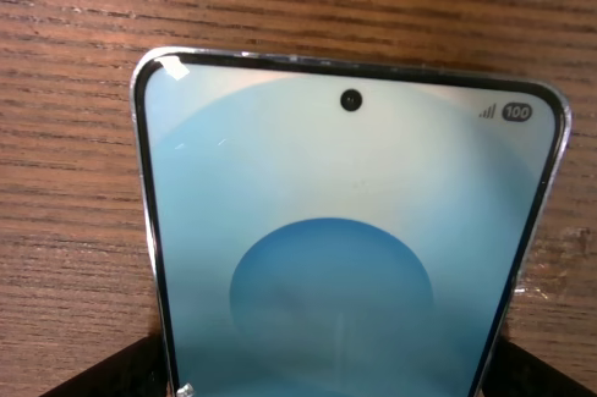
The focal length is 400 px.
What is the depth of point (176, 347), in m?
0.086
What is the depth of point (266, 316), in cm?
8.2
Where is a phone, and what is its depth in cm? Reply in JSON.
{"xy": [346, 177], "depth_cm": 6.9}
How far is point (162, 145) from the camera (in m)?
0.067
